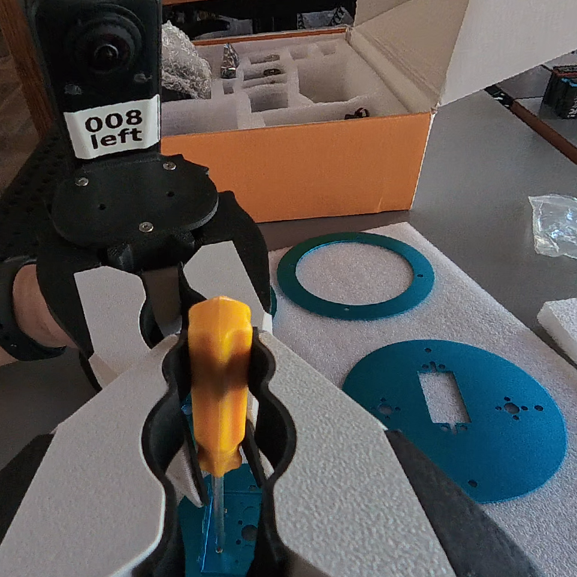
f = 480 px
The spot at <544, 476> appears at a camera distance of 25 cm.
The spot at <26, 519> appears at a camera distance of 7 cm.
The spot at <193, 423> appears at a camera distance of 14 cm.
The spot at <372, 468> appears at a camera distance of 8 cm.
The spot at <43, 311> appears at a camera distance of 27 cm.
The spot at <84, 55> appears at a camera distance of 17 cm.
